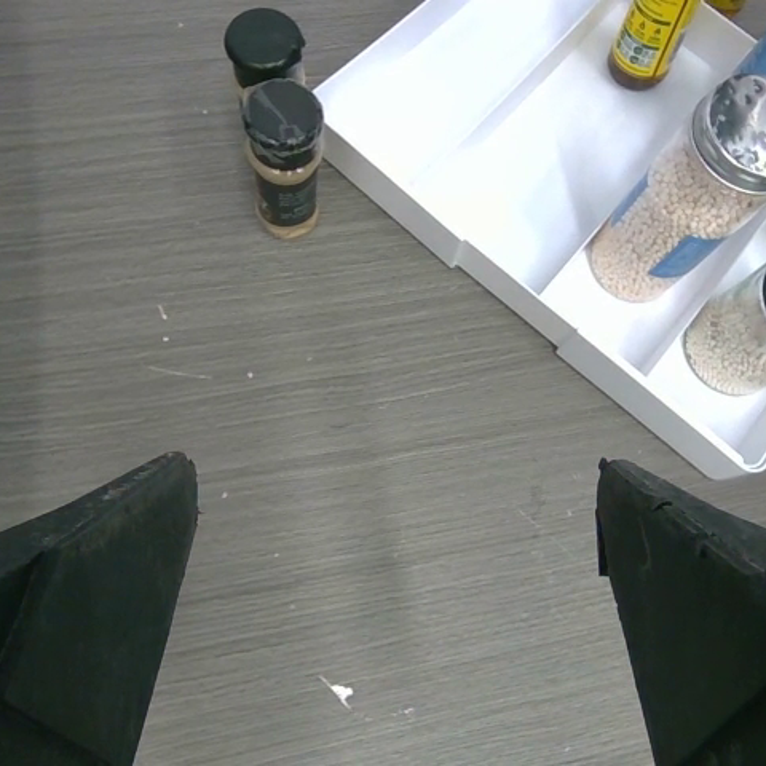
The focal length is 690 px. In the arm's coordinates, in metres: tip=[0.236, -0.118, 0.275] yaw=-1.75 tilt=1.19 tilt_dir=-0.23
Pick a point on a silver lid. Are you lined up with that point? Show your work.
Silver lid: pixel (752, 128)
Going straight down, the gripper lands at: (344, 557)
Offset right in the image ≈ 0.176 m
Offset up in the image ≈ 0.181 m
Image right, in the arm's axes = (cos(yaw), sin(yaw)) = (cos(-1.75), sin(-1.75)) = (-0.178, -0.984)
Image up, in the arm's axes = (-sin(yaw), cos(yaw)) = (0.984, -0.178)
Move = offset right · image right + offset up · image up = 0.176 · (-0.178, -0.984) + 0.181 · (0.984, -0.178) = (0.147, -0.205) m
New position = tip + move = (0.236, -0.118) + (0.147, -0.205) = (0.383, -0.323) m
Length of the move = √(0.147² + (-0.205)²) = 0.252 m
Lined up (within 0.02 m)? 0.252 ≥ 0.02, so no
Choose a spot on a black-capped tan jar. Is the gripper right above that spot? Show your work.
Black-capped tan jar: pixel (281, 110)
Going straight down, the gripper lands at: (344, 557)
Offset right in the image ≈ -0.042 m
Offset up in the image ≈ 0.209 m
Image right, in the arm's axes = (cos(yaw), sin(yaw)) = (cos(-1.75), sin(-1.75)) = (-0.178, -0.984)
Image up, in the arm's axes = (-sin(yaw), cos(yaw)) = (0.984, -0.178)
Move = offset right · image right + offset up · image up = -0.042 · (-0.178, -0.984) + 0.209 · (0.984, -0.178) = (0.213, 0.004) m
New position = tip + move = (0.236, -0.118) + (0.213, 0.004) = (0.449, -0.114) m
Length of the move = √(0.213² + 0.004²) = 0.213 m
Lined up (within 0.02 m)? 0.213 ≥ 0.02, so no
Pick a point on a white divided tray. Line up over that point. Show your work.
White divided tray: pixel (489, 134)
Going straight down, the gripper lands at: (344, 557)
Offset right in the image ≈ 0.091 m
Offset up in the image ≈ 0.283 m
Image right, in the arm's axes = (cos(yaw), sin(yaw)) = (cos(-1.75), sin(-1.75)) = (-0.178, -0.984)
Image up, in the arm's axes = (-sin(yaw), cos(yaw)) = (0.984, -0.178)
Move = offset right · image right + offset up · image up = 0.091 · (-0.178, -0.984) + 0.283 · (0.984, -0.178) = (0.262, -0.140) m
New position = tip + move = (0.236, -0.118) + (0.262, -0.140) = (0.498, -0.258) m
Length of the move = √(0.262² + (-0.140)²) = 0.297 m
Lined up before the move (within 0.02 m)? 0.297 ≥ 0.02, so no
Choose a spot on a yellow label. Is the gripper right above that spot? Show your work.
Yellow label: pixel (639, 56)
Going straight down, the gripper lands at: (344, 557)
Offset right in the image ≈ 0.188 m
Offset up in the image ≈ 0.327 m
Image right, in the arm's axes = (cos(yaw), sin(yaw)) = (cos(-1.75), sin(-1.75)) = (-0.178, -0.984)
Image up, in the arm's axes = (-sin(yaw), cos(yaw)) = (0.984, -0.178)
Move = offset right · image right + offset up · image up = 0.188 · (-0.178, -0.984) + 0.327 · (0.984, -0.178) = (0.288, -0.243) m
New position = tip + move = (0.236, -0.118) + (0.288, -0.243) = (0.524, -0.361) m
Length of the move = √(0.288² + (-0.243)²) = 0.377 m
Lined up (within 0.02 m)? 0.377 ≥ 0.02, so no
